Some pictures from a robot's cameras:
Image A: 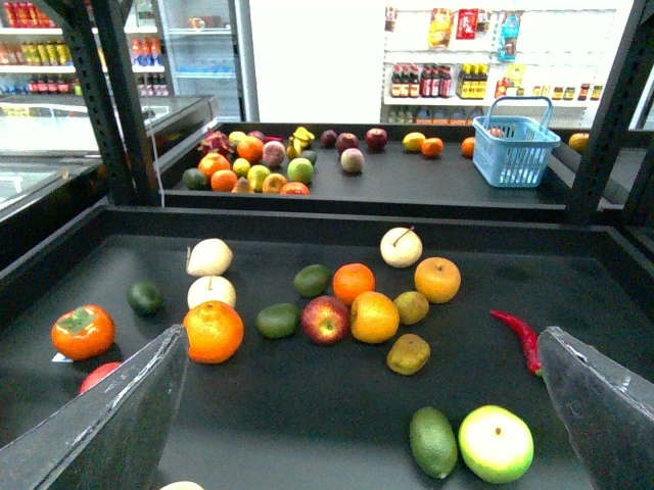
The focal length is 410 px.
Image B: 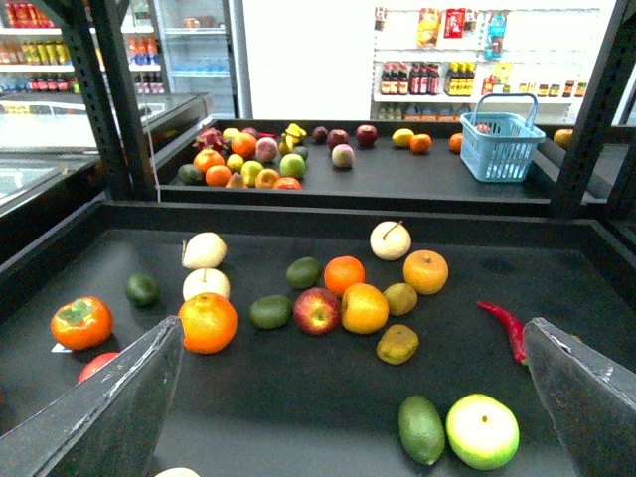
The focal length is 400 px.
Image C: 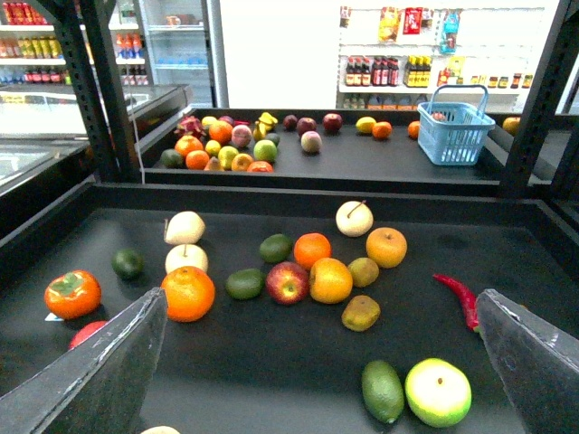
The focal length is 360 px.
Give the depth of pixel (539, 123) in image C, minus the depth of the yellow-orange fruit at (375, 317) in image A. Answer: 18.1 cm
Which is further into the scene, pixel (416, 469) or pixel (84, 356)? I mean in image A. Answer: Pixel (84, 356)
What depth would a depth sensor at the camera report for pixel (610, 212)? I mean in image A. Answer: 97.5 cm
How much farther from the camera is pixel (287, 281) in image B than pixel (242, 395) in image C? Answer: 29.9 cm
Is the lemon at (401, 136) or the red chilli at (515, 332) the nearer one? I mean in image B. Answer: The red chilli
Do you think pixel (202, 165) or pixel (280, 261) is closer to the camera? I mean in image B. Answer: Pixel (280, 261)
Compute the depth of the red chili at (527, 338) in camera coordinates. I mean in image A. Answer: 66.8 cm
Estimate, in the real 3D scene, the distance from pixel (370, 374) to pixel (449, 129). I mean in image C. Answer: 92.1 cm
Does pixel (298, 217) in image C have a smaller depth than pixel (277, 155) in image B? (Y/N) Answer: Y
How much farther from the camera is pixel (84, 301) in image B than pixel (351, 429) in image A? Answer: 11.7 cm
